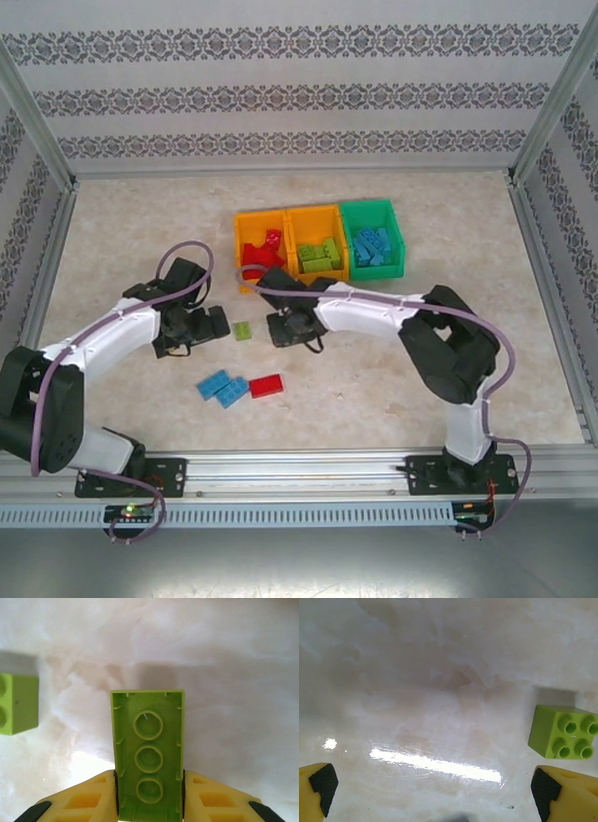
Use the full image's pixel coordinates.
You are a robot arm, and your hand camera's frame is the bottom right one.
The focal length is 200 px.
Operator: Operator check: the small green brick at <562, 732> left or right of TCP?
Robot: right
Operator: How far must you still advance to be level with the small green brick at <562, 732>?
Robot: around 3.4 cm
